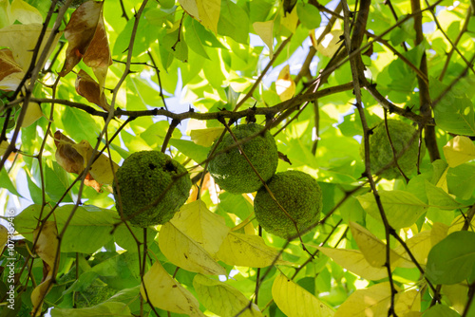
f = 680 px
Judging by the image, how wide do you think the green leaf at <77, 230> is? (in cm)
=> Roughly 7 cm.
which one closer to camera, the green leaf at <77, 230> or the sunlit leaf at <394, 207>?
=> The nearer one is the sunlit leaf.
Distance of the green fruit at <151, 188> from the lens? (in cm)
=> The green fruit at <151, 188> sits about 91 cm away.
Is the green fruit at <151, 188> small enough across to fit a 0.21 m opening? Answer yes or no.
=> yes
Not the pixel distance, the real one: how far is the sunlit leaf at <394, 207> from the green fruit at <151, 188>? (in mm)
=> Somewhere around 320 mm.
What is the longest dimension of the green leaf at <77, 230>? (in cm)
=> 14 cm or so.
